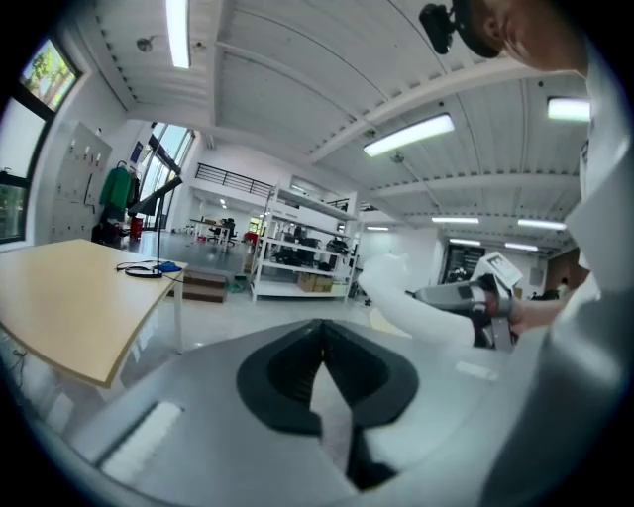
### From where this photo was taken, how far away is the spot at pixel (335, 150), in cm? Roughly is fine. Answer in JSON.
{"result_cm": 239}

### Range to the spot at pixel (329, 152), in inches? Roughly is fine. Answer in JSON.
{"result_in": 90}

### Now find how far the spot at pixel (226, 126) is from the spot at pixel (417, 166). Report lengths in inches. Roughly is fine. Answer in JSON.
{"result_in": 132}

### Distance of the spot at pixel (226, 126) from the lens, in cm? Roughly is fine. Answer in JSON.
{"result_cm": 183}

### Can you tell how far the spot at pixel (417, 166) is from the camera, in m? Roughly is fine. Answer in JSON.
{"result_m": 2.20}

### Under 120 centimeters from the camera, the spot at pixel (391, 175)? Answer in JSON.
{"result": false}

